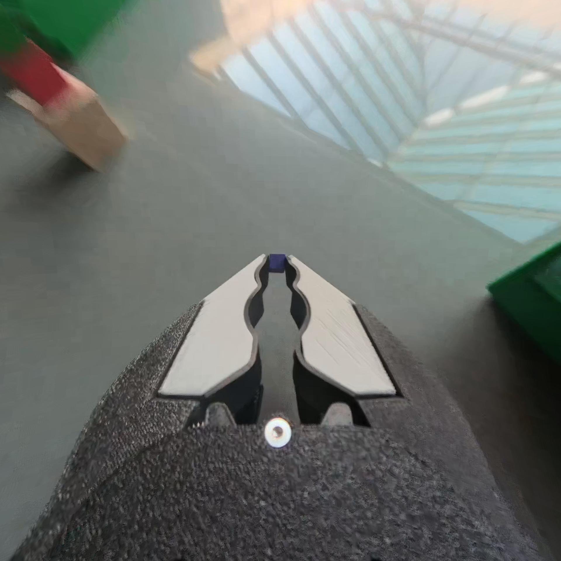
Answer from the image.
<question>How far away does pixel x=211, y=248 sit from the point where this was shot? Give it in m. No need to be exact. Format: JSON</question>
<answer>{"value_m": 0.20}</answer>
<question>What is the distance between the camera and pixel x=446, y=221? Give it in m. No need to be exact. Format: JSON</question>
<answer>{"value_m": 0.19}</answer>
<question>Estimate depth: pixel x=503, y=269. Give it in m. No need to be exact. Format: JSON</question>
<answer>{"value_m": 0.17}</answer>
<question>Give the depth of pixel x=153, y=397 relative to the camera. Give it in m. No need to be exact. Format: JSON</question>
<answer>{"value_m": 0.06}</answer>
<question>How far into the scene is pixel x=560, y=422, counting from the camera? Give it in m. No need to be exact. Format: JSON</question>
<answer>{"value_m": 0.14}</answer>
<question>Please report the distance between the lens and pixel x=52, y=396. Give it in m. No need to be exact. Format: JSON</question>
<answer>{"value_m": 0.17}</answer>
<question>I'd like the distance from the camera to pixel x=557, y=187. Give it in m. No need to be exact. Format: JSON</question>
<answer>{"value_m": 0.19}</answer>
